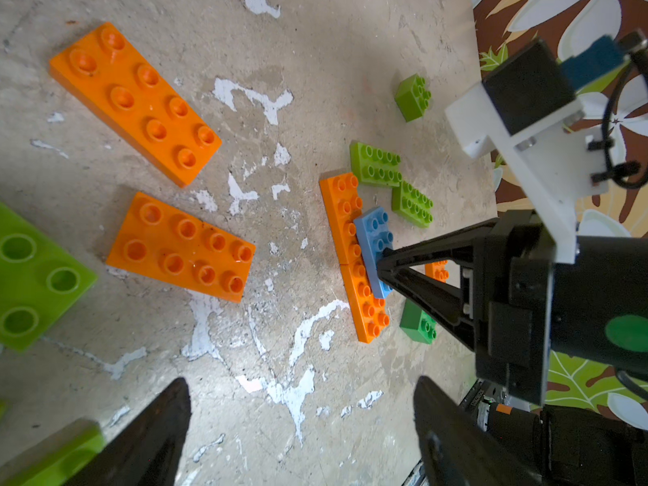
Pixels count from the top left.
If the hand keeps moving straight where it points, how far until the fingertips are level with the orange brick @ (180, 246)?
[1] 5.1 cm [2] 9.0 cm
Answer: [1]
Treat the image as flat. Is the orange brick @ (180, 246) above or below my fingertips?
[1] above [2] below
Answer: [1]
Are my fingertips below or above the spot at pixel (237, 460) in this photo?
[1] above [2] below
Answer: [1]
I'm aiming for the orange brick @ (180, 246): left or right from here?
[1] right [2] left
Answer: [2]
